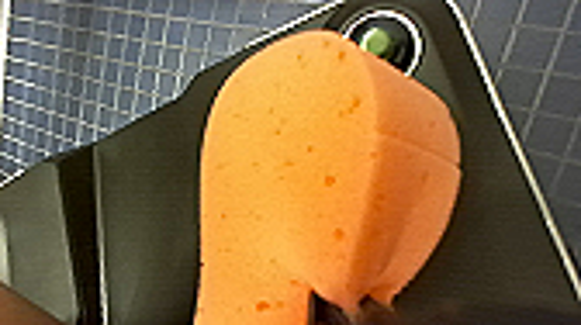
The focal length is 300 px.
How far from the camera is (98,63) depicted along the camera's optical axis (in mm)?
668

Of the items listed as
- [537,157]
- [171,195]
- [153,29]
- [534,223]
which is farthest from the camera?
[153,29]

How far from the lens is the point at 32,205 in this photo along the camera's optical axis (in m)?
0.36

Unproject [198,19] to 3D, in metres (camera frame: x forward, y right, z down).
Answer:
(0.561, -0.155, -0.272)

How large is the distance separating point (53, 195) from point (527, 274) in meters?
0.45

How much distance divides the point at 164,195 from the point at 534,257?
317 millimetres

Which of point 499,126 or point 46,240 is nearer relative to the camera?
point 499,126

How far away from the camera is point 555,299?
170mm

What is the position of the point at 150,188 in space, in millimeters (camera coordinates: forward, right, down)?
(339, -148, 26)

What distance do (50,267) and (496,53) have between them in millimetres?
623

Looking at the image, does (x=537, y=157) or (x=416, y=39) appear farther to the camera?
(x=537, y=157)

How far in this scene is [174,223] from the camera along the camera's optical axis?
0.32m

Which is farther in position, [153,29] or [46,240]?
[153,29]

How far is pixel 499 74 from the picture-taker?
407 millimetres

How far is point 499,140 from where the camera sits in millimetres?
182

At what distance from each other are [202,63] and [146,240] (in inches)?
14.17

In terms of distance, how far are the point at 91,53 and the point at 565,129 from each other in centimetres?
86.9

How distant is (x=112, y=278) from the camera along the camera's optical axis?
34.4 centimetres

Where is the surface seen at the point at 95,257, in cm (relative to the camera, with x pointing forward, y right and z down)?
(35.1, -21.9, 10.8)

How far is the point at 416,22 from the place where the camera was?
194 mm

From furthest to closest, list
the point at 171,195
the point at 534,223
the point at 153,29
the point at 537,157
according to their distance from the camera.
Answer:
the point at 153,29 → the point at 537,157 → the point at 171,195 → the point at 534,223

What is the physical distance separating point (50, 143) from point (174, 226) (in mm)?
648

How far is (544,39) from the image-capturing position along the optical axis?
1.267 ft
